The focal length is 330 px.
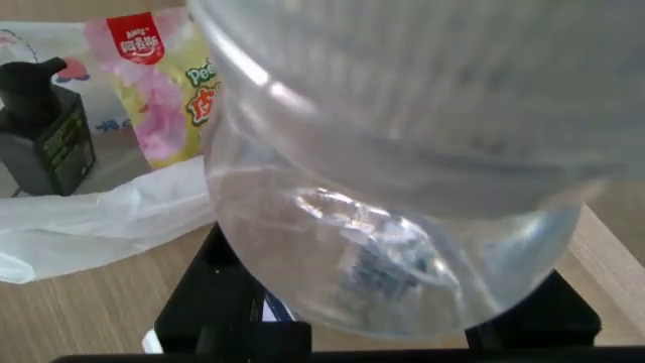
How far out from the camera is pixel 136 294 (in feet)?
0.949

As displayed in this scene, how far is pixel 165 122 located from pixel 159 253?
0.131 meters

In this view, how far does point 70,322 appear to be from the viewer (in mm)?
261

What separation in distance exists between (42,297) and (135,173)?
135 mm

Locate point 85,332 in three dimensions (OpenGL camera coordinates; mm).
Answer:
(-190, -122, -261)

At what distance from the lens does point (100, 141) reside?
348 millimetres

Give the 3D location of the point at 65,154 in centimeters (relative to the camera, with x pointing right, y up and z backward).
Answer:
(-22.6, 2.2, -28.6)

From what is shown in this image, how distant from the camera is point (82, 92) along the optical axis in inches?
13.13

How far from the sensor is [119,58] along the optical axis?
235mm

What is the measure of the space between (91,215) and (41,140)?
7.4 cm

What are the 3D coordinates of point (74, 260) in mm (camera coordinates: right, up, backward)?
(-209, -68, -275)

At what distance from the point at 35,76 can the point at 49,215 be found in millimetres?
108

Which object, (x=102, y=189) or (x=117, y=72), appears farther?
(x=102, y=189)

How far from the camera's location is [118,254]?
297mm

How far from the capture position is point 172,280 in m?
0.305

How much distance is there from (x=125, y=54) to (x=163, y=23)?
42 millimetres

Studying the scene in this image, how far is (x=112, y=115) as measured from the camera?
0.356 meters

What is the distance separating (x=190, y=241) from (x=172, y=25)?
198mm

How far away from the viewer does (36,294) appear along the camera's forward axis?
0.262 m
